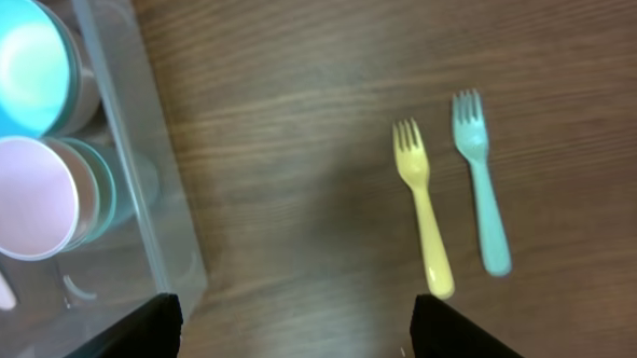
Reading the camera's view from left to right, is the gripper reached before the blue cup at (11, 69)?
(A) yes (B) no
B
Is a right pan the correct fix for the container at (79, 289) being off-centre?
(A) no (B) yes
A
